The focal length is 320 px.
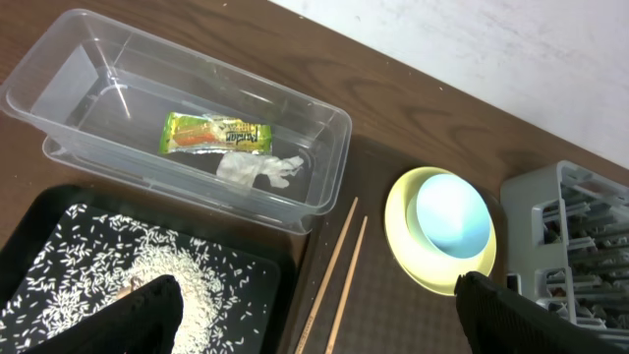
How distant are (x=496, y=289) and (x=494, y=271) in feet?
1.514

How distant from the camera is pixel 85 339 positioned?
0.067m

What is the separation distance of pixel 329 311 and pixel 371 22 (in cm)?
45.4

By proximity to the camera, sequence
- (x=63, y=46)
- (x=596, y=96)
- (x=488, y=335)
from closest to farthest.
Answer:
(x=488, y=335) → (x=63, y=46) → (x=596, y=96)

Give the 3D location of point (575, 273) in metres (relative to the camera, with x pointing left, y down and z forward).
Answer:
(-0.407, 0.152, 0.497)

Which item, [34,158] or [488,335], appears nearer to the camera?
[488,335]

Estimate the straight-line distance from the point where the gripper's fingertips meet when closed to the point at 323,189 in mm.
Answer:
258

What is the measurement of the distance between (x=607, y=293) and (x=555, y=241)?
0.115m

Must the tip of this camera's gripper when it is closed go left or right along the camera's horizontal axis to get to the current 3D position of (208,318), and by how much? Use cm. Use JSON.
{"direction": "left", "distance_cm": 11.7}

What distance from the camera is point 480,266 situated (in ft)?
1.520

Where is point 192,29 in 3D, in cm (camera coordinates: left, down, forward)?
(19.0, -22.4, 48.2)

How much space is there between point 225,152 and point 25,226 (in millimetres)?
217

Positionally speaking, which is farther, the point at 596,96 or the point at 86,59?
the point at 596,96

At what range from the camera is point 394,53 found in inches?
22.71

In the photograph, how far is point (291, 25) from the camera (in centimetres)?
54.3

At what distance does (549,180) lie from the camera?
1.515 feet

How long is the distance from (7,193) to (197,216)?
193 mm

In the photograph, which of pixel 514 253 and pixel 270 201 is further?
pixel 514 253

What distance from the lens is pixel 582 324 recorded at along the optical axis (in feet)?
1.327

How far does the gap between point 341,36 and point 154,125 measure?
1.147ft

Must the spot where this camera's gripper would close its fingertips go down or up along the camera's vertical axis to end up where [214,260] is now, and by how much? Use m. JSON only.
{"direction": "down", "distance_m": 0.062}

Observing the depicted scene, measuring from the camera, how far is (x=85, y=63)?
0.360m

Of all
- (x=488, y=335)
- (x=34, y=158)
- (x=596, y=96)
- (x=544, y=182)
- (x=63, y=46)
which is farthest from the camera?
(x=596, y=96)

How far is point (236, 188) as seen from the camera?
0.333m

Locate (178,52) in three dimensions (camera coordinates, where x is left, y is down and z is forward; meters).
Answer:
(0.152, -0.137, 0.348)

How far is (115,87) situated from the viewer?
1.334 ft

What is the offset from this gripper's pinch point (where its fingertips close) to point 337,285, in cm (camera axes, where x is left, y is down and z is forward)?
(-2.7, 10.2, 30.5)
